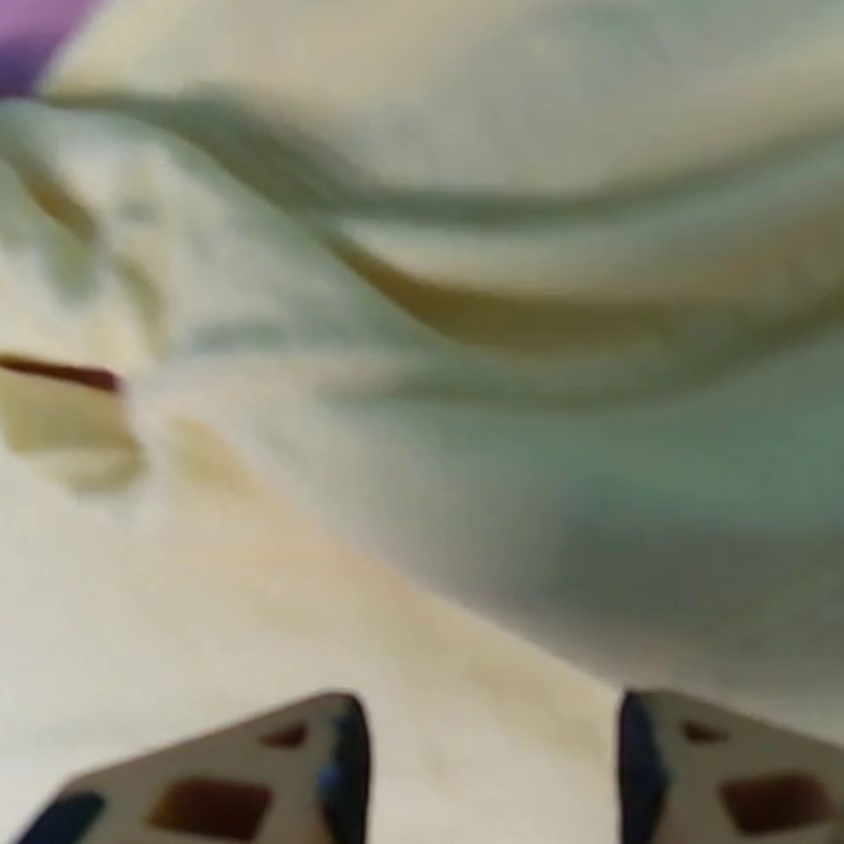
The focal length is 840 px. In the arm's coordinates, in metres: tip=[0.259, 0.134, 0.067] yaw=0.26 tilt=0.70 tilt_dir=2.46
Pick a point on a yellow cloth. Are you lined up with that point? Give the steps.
Yellow cloth: pixel (668, 167)
Going straight down, the gripper lands at: (638, 618)
Error right in the picture ~ 0.002 m
Error up in the picture ~ 0.079 m
Picture right, in the arm's axes = (cos(yaw), sin(yaw)) = (cos(0.26), sin(0.26)) = (0.966, 0.257)
Picture up, in the arm's axes = (-sin(yaw), cos(yaw)) = (-0.257, 0.966)
Move = error right * picture right + error up * picture up = 0.002 * (0.966, 0.257) + 0.079 * (-0.257, 0.966) = (-0.018, 0.077) m
New position = tip + move = (0.259, 0.134) + (-0.018, 0.077) = (0.241, 0.211) m
Length of the move = sqrt((-0.018)**2 + 0.077**2) = 0.079 m
Lined up (within 0.02 m)? 0.079 >= 0.02, so no
